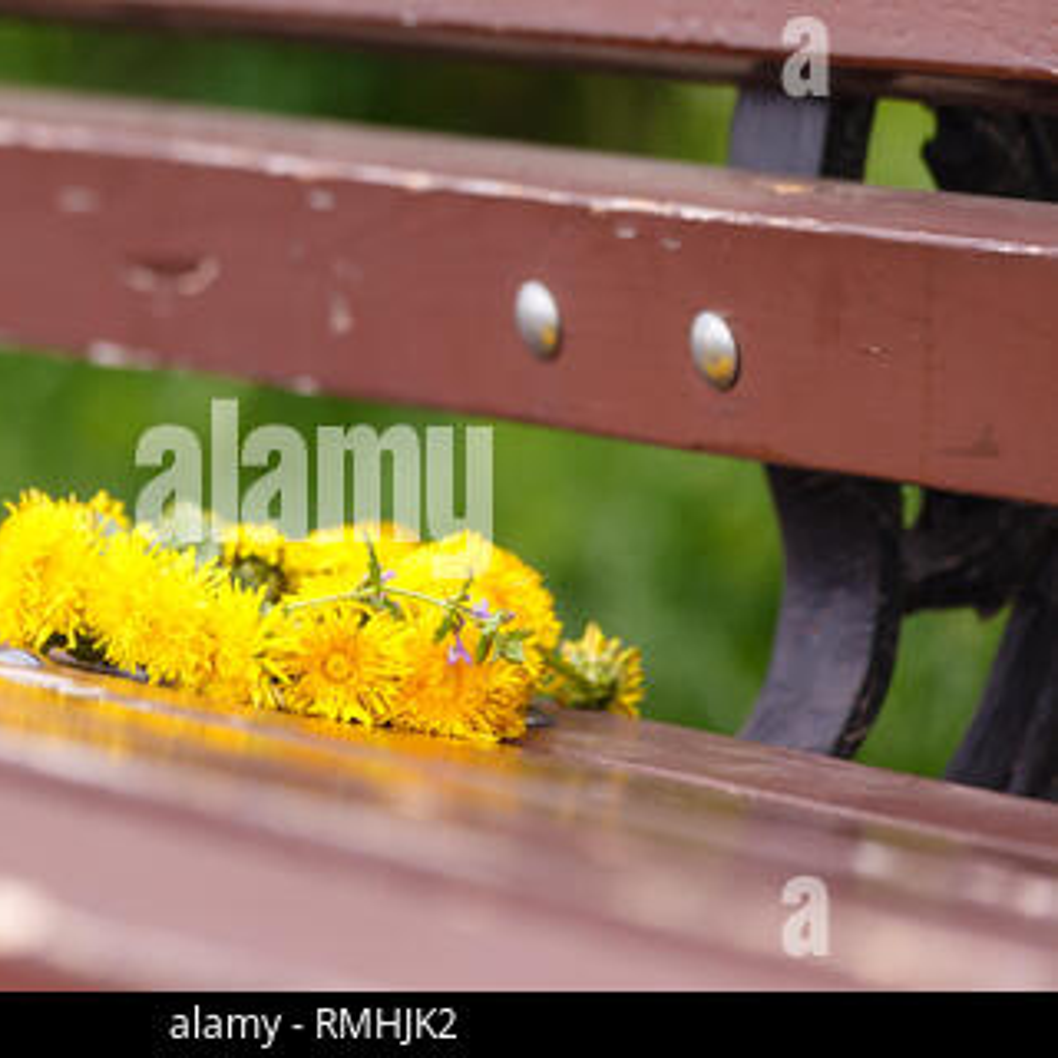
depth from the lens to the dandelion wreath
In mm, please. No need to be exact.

939

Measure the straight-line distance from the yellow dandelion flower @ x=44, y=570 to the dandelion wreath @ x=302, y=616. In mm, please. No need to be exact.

67

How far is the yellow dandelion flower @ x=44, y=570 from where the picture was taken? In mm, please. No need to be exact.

952

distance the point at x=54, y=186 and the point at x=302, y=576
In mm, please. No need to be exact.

319

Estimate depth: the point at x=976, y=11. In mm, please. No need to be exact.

1052

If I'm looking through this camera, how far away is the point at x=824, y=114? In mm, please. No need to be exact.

1132

